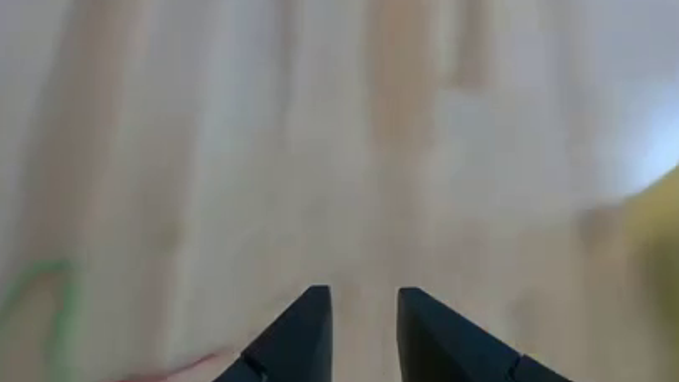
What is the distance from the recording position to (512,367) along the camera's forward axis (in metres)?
0.073

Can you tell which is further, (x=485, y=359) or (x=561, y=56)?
(x=561, y=56)

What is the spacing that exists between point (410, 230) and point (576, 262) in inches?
4.12

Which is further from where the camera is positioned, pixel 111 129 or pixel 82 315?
pixel 111 129

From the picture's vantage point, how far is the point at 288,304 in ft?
0.859

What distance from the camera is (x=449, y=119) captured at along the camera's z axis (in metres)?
0.335

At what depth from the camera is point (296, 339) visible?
7.8cm

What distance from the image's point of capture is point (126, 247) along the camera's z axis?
0.251m

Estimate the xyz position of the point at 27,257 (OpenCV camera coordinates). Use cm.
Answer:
(-13.9, 2.9, 23.6)

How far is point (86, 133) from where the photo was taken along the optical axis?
0.267 metres

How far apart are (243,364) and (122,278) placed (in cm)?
19.5

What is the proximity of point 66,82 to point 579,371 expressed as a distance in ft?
1.013

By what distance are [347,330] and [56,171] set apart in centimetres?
15.9

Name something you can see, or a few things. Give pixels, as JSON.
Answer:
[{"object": "green band", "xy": [25, 335]}]

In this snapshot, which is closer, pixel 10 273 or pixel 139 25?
pixel 10 273

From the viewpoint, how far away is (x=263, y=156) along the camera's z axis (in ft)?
0.950

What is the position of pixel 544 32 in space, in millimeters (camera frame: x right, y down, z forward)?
(143, -110, 391)

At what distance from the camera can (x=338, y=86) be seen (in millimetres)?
322
